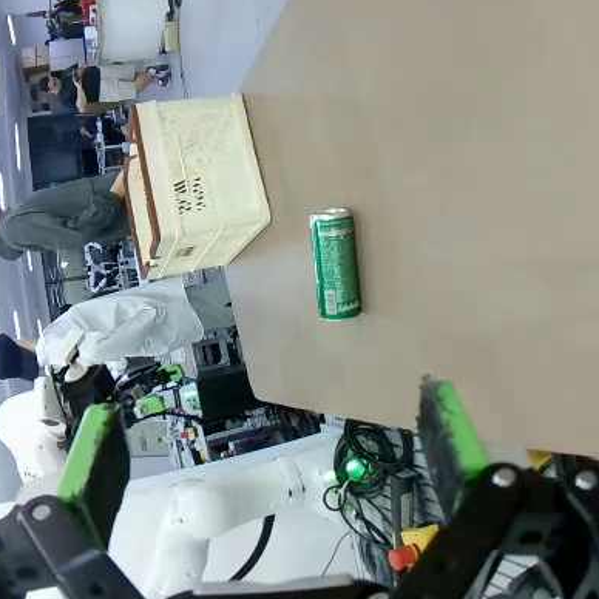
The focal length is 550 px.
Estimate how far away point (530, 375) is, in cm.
42.1
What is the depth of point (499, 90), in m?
0.404
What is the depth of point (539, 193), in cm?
38.5
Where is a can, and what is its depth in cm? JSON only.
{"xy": [335, 264], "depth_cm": 67.4}
